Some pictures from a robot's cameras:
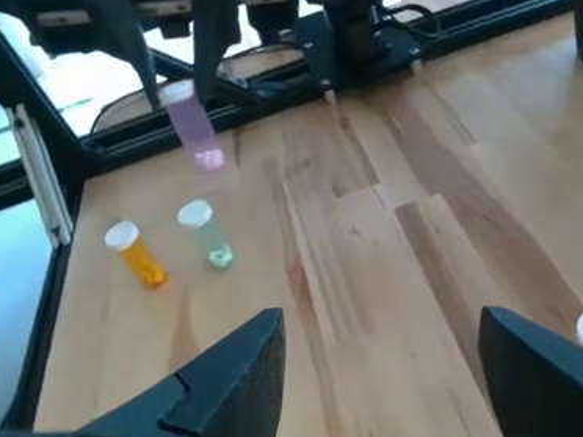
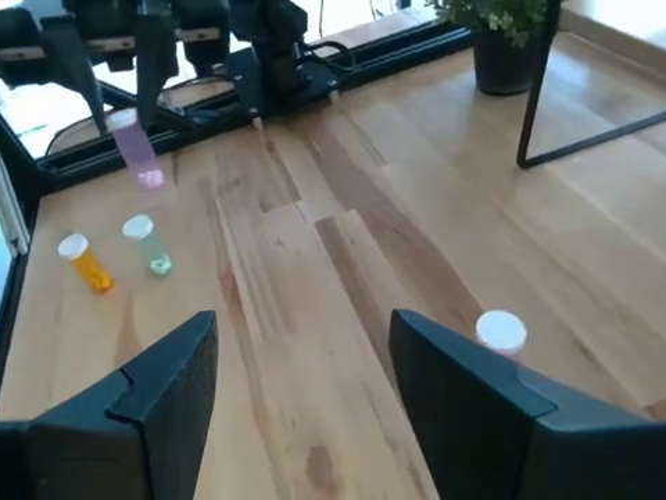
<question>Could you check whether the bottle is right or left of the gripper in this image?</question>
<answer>Left.</answer>
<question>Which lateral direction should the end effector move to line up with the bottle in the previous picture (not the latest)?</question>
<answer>Left.</answer>
